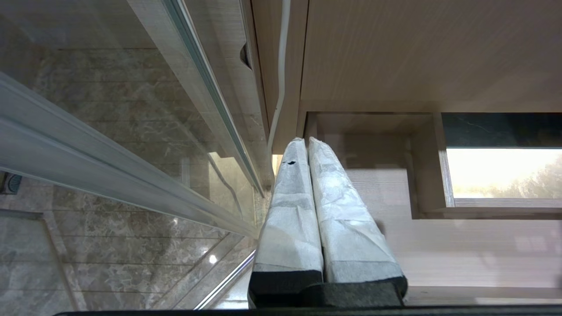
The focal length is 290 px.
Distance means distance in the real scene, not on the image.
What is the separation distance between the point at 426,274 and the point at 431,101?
1.258 ft

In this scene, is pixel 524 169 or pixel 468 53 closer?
pixel 468 53

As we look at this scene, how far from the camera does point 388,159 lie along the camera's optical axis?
67.9cm

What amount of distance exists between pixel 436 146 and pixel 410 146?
110mm

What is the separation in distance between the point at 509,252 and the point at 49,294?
46.09 inches

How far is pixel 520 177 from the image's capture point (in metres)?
0.696

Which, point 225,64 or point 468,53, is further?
point 468,53

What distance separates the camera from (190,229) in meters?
0.841

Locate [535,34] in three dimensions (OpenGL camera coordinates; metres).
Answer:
(0.292, 0.145, -0.326)

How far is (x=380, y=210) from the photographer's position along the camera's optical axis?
653mm

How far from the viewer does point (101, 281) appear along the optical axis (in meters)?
0.792

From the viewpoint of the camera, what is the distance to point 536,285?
630mm

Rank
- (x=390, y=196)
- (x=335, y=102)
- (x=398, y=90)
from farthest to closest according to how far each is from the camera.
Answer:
1. (x=390, y=196)
2. (x=335, y=102)
3. (x=398, y=90)

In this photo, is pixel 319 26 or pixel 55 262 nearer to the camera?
pixel 319 26

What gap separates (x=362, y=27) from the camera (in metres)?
0.317

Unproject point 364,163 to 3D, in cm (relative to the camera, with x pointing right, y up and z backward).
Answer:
(19.8, -0.4, -67.8)

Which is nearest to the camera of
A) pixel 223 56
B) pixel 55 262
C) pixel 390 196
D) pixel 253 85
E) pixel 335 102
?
pixel 223 56

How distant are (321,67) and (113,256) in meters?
0.790

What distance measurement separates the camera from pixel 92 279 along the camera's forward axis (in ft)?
2.603

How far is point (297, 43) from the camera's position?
0.343 meters

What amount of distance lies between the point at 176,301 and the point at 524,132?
1.026 meters

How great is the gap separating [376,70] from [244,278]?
2.219 feet

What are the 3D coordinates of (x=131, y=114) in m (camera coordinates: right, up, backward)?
(-0.474, 0.148, -0.903)
